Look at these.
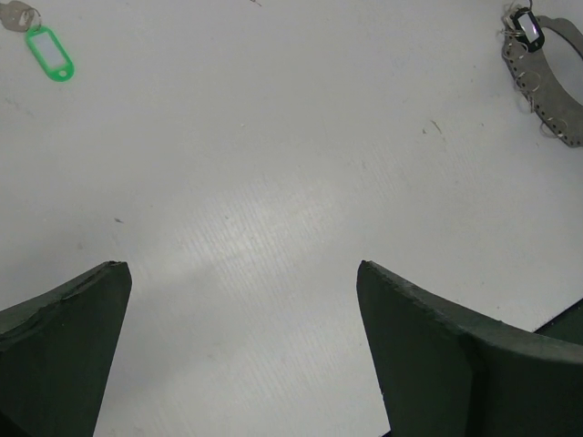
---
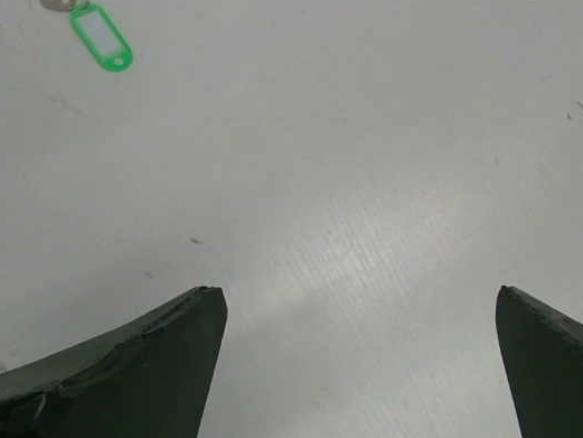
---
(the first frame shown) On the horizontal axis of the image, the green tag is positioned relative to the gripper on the left.
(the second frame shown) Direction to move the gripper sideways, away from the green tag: right.
